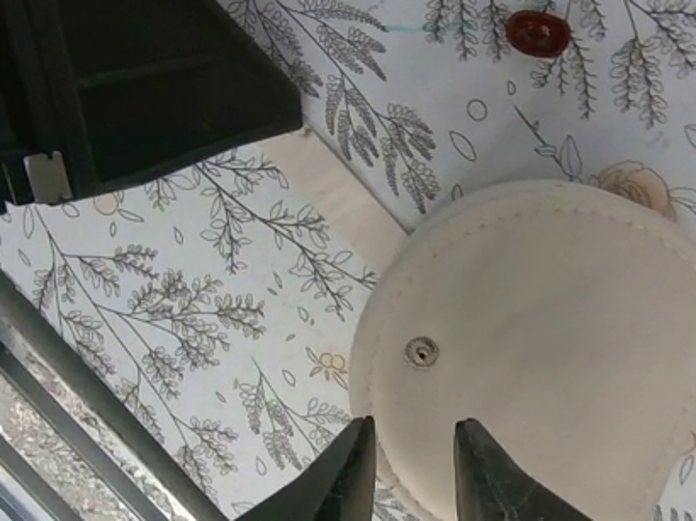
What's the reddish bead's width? I'd put it at 1.2 centimeters.
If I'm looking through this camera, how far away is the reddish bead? 18.9 centimeters or so.
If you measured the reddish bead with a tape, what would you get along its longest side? I make the reddish bead about 1.8 centimeters.
